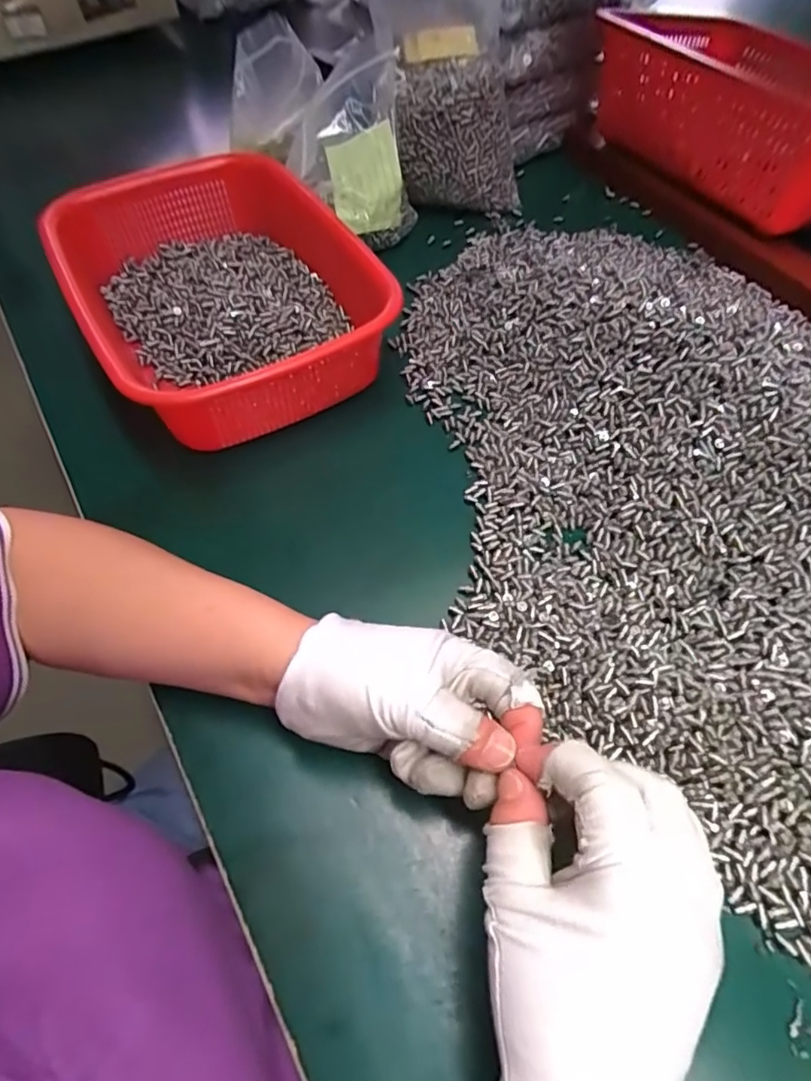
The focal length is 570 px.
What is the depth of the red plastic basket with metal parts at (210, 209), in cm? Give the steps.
Endpoints: (157, 167), (287, 427)
Actual size ≈ 23.0 cm
Size in pixels = sqrt((287 - 157)^2 + (427 - 167)^2) = 291 px
Distance from the camera = focal length * actual size / size in pixels = 570 * 23.0 / 291 = 45.1 cm
